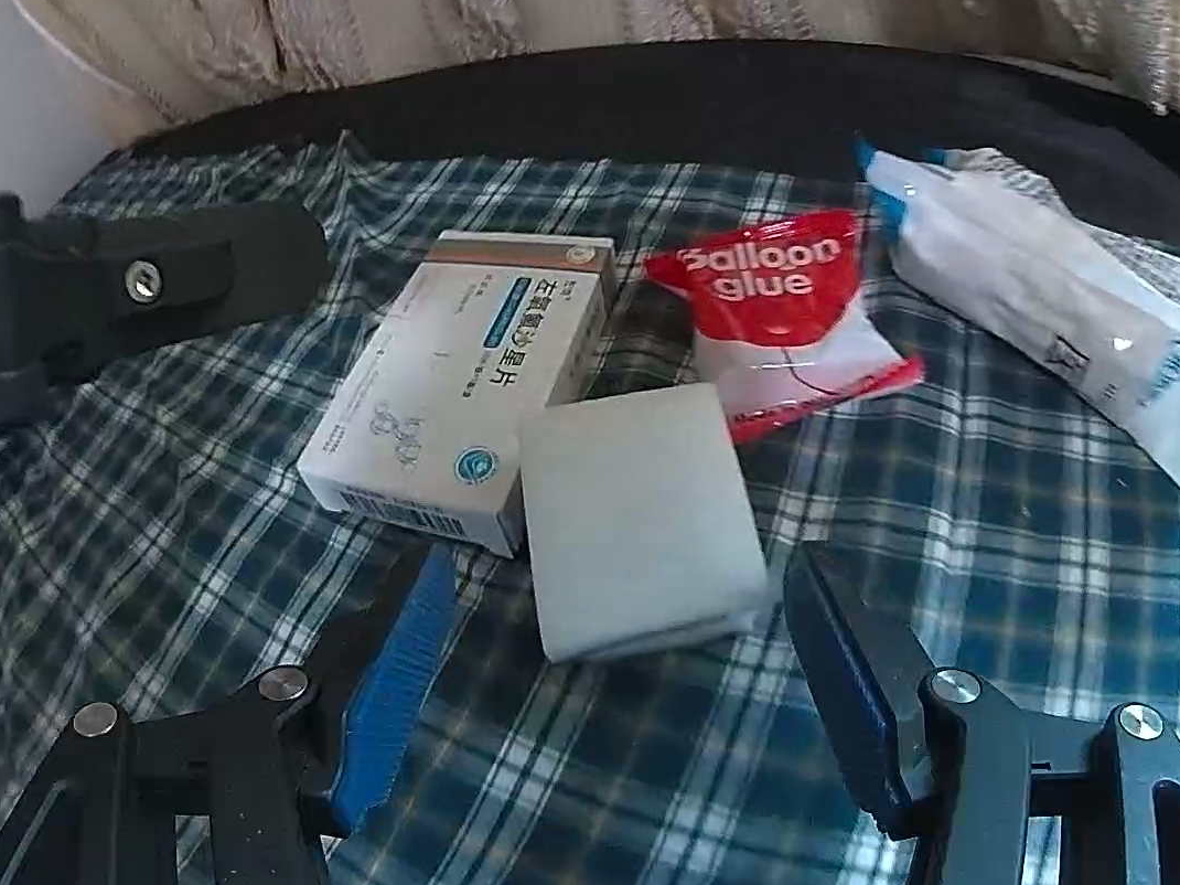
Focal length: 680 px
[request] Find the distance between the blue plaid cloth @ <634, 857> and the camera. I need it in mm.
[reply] about 113 millimetres
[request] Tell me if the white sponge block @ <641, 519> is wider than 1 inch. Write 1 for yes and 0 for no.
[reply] 1
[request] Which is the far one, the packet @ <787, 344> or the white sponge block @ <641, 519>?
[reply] the packet
